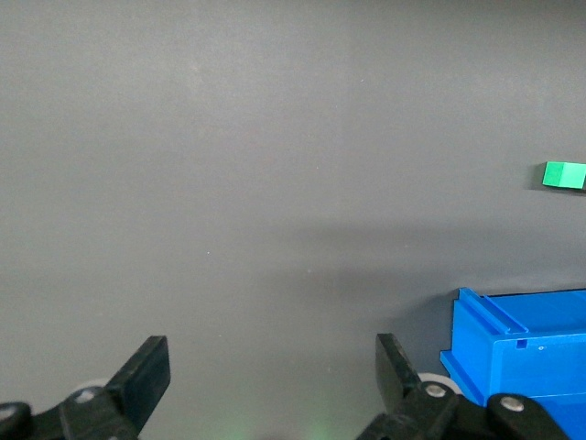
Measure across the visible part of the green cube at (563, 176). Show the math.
Real span ≈ 3.8 cm
Endpoints: (563, 188), (565, 162)
Apparent span = √((565 - 563)² + (188 - 162)²) = 26 px
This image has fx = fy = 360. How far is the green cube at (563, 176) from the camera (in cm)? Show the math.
Depth = focal length × real span / apparent span = 360 × 3.8 / 26 = 52.6 cm
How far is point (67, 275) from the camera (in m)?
0.554
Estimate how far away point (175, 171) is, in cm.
51.9
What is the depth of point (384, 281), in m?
0.572
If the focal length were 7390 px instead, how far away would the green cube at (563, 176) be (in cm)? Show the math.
Depth = focal length × real span / apparent span = 7390 × 3.8 / 26 = 1080.1 cm
